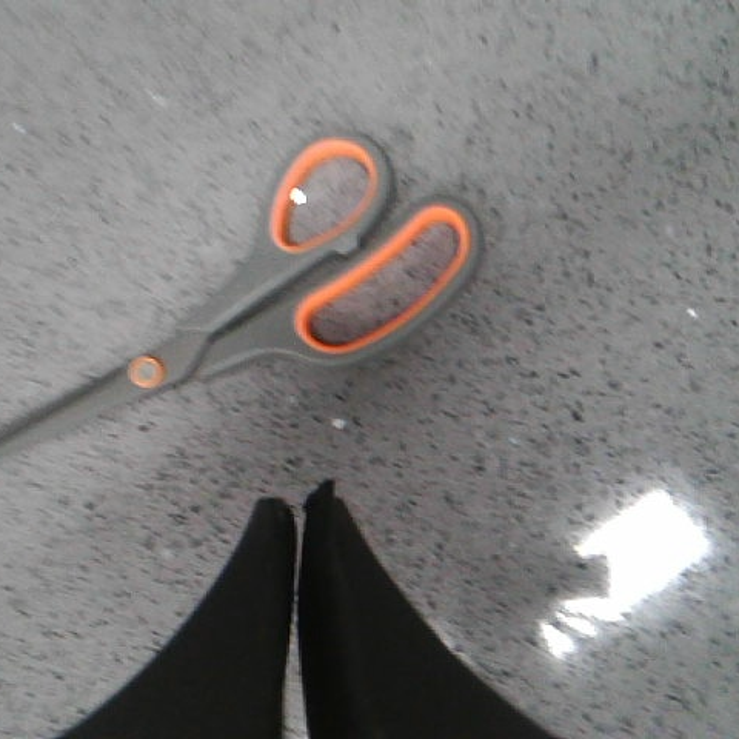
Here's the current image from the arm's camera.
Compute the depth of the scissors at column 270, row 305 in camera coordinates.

Somewhere near 25.8 centimetres.

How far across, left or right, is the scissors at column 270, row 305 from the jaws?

Something like 0.8 centimetres left.

